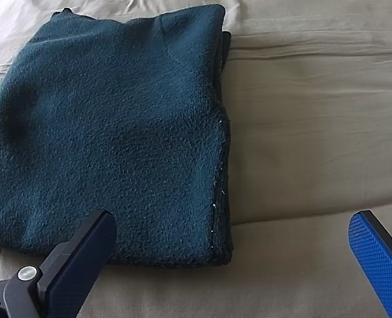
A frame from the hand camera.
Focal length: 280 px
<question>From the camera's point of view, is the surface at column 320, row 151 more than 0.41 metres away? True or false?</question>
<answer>false</answer>
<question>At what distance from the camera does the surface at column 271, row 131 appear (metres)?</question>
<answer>0.213</answer>
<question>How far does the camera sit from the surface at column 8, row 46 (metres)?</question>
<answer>0.387</answer>
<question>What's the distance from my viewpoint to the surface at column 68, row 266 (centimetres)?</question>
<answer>7.8</answer>
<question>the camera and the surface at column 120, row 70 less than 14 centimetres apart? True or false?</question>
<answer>false</answer>
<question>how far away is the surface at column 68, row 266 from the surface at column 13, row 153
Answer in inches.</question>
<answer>5.6</answer>
